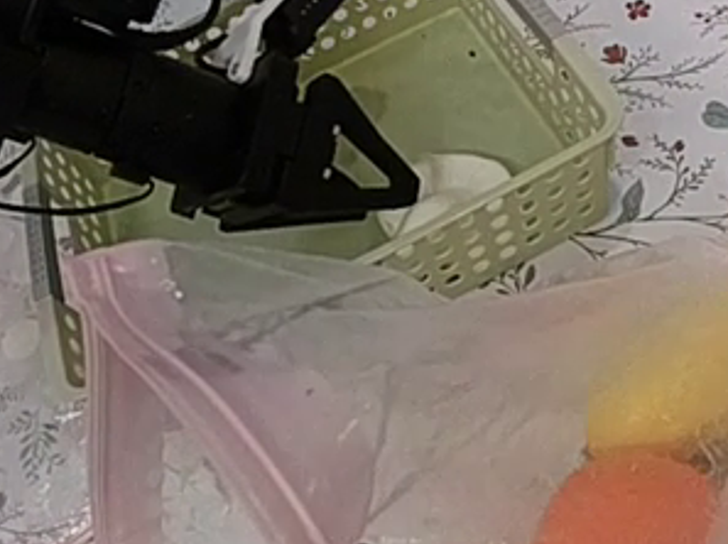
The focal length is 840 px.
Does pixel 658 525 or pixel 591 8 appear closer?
pixel 658 525

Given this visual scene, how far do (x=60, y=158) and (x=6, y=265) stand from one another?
0.115m

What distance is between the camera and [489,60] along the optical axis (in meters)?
0.496

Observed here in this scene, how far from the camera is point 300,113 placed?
0.367m

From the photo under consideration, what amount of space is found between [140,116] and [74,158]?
146mm

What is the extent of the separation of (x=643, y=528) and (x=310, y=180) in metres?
0.206

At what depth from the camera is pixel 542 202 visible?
38.4 centimetres

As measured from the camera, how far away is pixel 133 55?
0.343 metres

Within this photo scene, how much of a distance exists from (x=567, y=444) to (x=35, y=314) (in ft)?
1.164

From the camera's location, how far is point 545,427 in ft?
0.973

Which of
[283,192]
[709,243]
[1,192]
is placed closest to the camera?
[283,192]

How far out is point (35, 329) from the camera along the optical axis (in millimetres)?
499

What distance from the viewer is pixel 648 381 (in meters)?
0.291

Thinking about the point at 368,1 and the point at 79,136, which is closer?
the point at 79,136

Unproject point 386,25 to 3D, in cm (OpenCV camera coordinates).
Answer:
(1.5, -15.7, 51.7)

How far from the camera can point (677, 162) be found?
1.401 feet

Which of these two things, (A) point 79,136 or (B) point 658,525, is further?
(A) point 79,136

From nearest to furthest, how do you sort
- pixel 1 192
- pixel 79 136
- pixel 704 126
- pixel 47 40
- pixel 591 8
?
pixel 47 40 < pixel 79 136 < pixel 704 126 < pixel 591 8 < pixel 1 192

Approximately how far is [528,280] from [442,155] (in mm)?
94

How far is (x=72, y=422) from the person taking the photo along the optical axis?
462 mm

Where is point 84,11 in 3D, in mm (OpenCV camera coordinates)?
(-115, -105, 317)

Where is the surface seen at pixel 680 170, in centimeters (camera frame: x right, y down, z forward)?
(16.9, -5.1, 42.3)

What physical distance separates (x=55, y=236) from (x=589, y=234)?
28.8 centimetres
